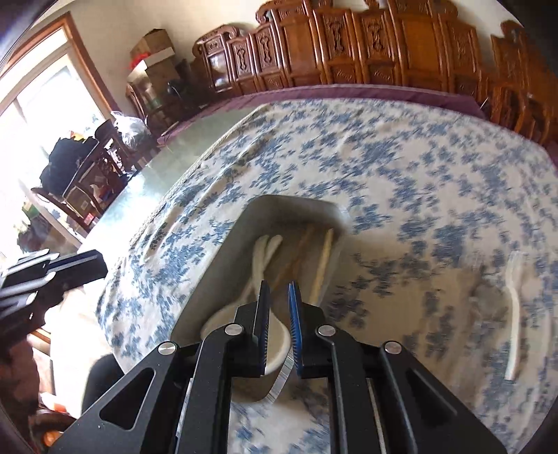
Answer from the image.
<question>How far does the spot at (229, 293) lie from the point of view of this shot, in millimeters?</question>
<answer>Estimated at 248 millimeters.</answer>
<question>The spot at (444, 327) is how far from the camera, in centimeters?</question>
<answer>The depth is 15.0 centimeters.</answer>
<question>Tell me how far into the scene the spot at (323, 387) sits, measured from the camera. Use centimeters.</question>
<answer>16.0 centimeters.</answer>
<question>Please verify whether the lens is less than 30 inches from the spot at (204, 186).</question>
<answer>yes</answer>
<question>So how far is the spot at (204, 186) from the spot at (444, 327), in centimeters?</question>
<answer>I get 46.6 centimeters.</answer>
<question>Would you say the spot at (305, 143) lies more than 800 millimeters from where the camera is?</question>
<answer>no</answer>
